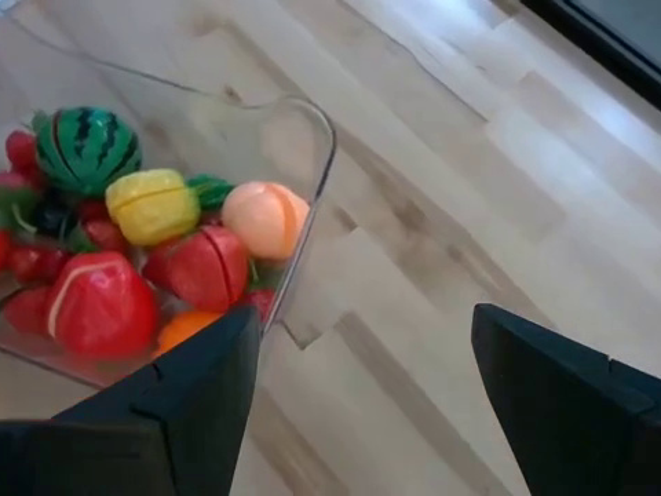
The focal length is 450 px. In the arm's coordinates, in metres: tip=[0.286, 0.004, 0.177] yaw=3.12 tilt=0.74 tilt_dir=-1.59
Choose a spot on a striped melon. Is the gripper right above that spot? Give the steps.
Striped melon: at (88, 145)
Going straight down, the gripper lands at: (352, 387)
Offset right in the picture ≈ -0.162 m
Offset up in the picture ≈ 0.137 m
Picture right, in the arm's axes = (cos(yaw), sin(yaw)) = (cos(3.12), sin(3.12)) = (-1.000, 0.022)
Picture up, in the arm's axes = (-sin(yaw), cos(yaw)) = (-0.022, -1.000)
Move = offset right × picture right + offset up × picture up = -0.162 × (-1.000, 0.022) + 0.137 × (-0.022, -1.000) = (0.159, -0.141) m
New position = tip + move = (0.286, 0.004) + (0.159, -0.141) = (0.445, -0.137) m
Distance to move = √(0.159² + (-0.141)²) = 0.213 m
Lined up (within 0.02 m)? 0.213 ≥ 0.02, so no
